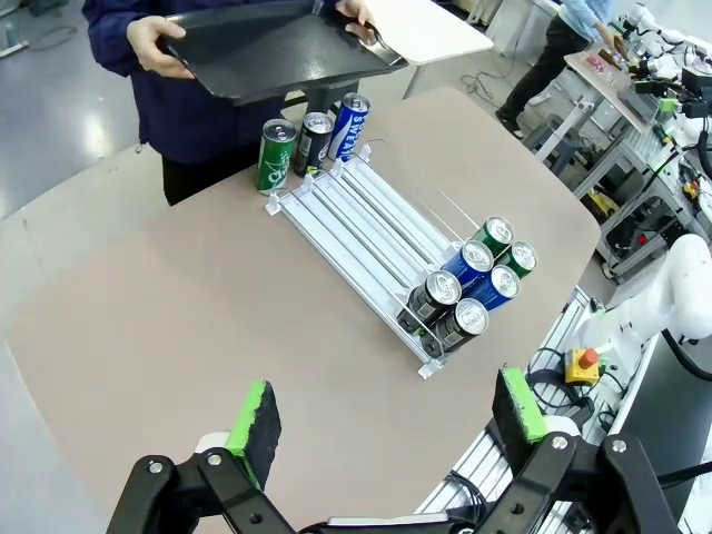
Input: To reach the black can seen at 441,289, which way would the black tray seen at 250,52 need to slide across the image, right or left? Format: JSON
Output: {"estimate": "right"}
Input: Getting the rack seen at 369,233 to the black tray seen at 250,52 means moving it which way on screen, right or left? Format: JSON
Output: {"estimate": "left"}
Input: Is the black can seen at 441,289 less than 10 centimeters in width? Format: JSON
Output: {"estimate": true}
